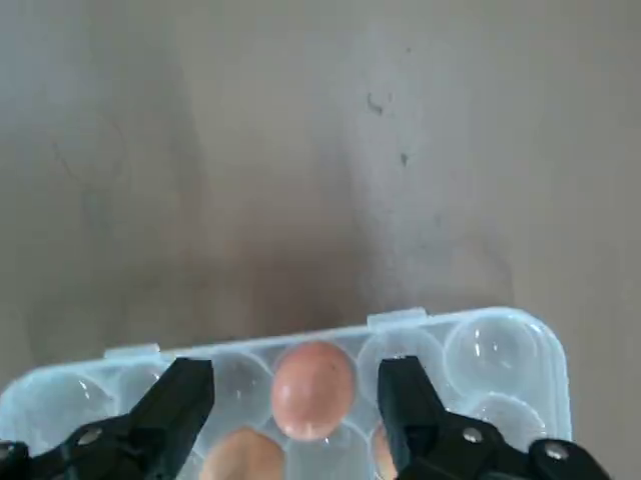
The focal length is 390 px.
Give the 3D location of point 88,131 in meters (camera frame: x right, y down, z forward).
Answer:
(-0.141, -0.068, 0.230)

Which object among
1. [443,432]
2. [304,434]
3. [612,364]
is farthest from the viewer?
[612,364]

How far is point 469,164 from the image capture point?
0.223 meters

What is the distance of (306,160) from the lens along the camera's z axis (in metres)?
0.226

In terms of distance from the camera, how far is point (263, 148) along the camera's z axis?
227mm

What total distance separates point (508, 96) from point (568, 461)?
196mm

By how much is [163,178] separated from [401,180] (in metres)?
0.141

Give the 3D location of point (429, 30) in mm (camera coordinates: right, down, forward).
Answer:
(59, -120, 215)

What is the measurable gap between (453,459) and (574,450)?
0.026m

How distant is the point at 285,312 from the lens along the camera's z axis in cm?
23.8

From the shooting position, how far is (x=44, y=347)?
24.7 cm

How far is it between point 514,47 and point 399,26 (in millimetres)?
65

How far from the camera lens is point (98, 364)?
0.699ft

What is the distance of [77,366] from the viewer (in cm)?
21.6

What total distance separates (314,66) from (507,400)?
0.714 ft

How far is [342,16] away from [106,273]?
0.208 m

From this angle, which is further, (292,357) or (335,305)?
(335,305)

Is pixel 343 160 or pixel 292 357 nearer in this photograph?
pixel 292 357

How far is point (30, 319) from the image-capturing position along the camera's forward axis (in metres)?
0.246

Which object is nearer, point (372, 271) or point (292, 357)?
point (292, 357)

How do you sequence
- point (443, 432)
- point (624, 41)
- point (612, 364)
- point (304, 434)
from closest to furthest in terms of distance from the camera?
point (443, 432)
point (304, 434)
point (624, 41)
point (612, 364)

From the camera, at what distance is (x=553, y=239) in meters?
0.225

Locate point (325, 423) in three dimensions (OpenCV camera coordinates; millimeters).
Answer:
(1, 88, 189)
